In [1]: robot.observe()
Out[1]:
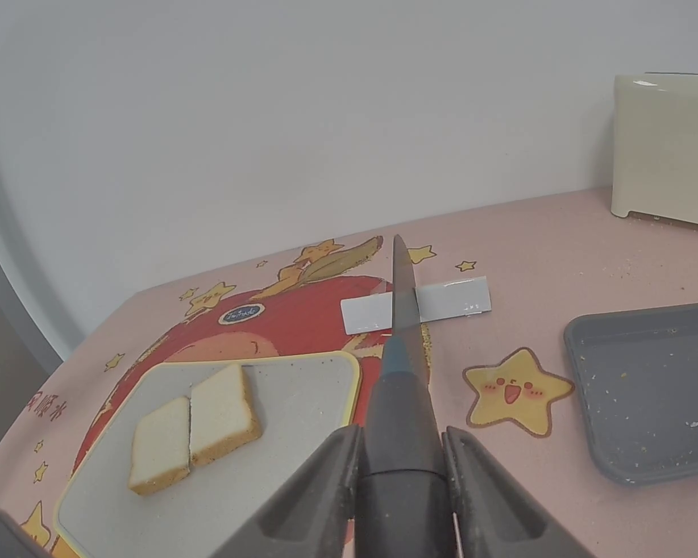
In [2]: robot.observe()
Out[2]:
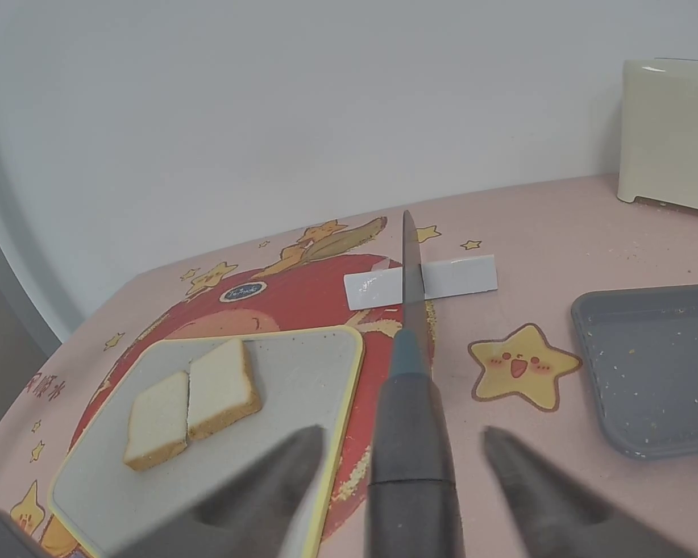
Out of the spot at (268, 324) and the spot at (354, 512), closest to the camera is the spot at (354, 512).
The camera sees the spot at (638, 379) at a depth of 10 cm.
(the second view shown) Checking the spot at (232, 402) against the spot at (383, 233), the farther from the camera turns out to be the spot at (383, 233).
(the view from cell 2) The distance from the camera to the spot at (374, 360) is 18 cm.
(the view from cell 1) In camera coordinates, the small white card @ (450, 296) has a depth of 21 cm.
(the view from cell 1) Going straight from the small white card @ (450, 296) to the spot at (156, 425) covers 25 cm.
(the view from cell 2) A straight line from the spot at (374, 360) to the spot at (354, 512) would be 9 cm long.
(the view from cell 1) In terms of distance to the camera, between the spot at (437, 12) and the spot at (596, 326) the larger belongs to the spot at (437, 12).
